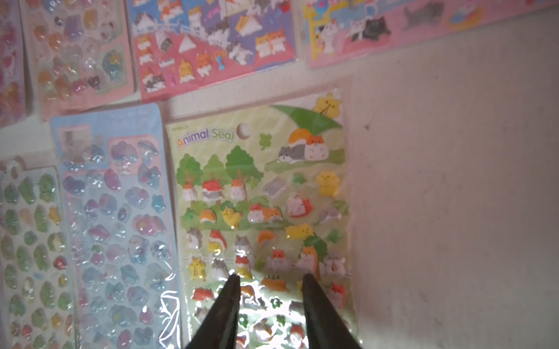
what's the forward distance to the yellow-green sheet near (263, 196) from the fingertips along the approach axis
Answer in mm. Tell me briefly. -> Approx. 26 mm.
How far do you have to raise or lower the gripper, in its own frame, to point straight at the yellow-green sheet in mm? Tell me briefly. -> Target offset 31 mm up.
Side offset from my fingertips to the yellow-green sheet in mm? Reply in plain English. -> 5 mm to the left to line up with the yellow-green sheet.
